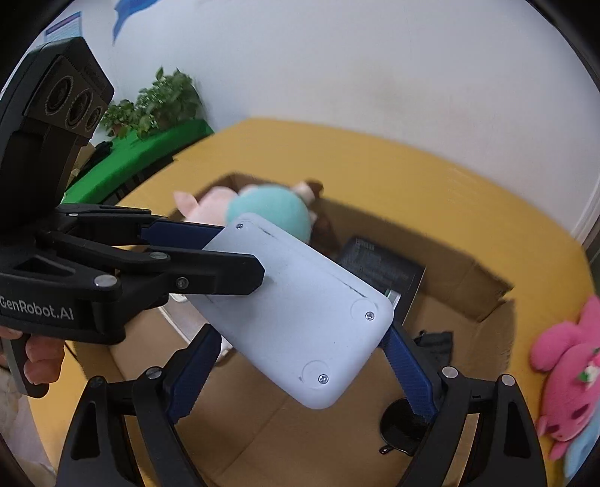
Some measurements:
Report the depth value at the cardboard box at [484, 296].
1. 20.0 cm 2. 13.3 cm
1
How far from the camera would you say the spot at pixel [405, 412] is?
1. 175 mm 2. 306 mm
1
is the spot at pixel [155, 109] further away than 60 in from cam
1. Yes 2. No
2
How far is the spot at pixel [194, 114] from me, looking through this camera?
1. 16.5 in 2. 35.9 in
2
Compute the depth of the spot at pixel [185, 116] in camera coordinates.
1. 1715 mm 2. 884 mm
2
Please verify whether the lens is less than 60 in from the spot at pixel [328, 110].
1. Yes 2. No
1
